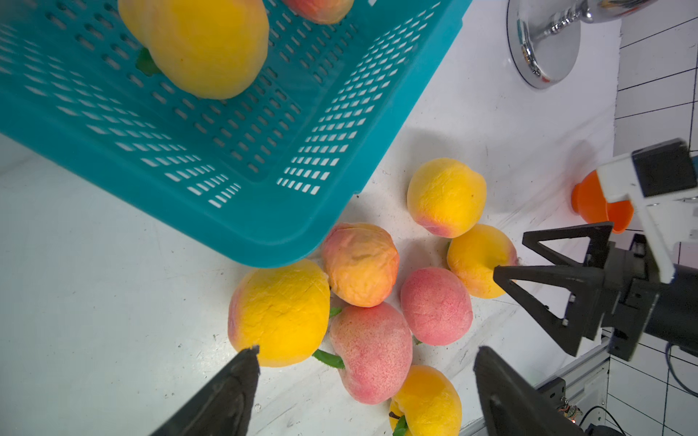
in the frame, does the basket @ (248, 170) sit left or right of the pink-orange peach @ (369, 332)?
[a] right
[b] left
=> b
To land on the basket @ (248, 170), should the pink-orange peach move up or down on screen?
[a] up
[b] down
=> a
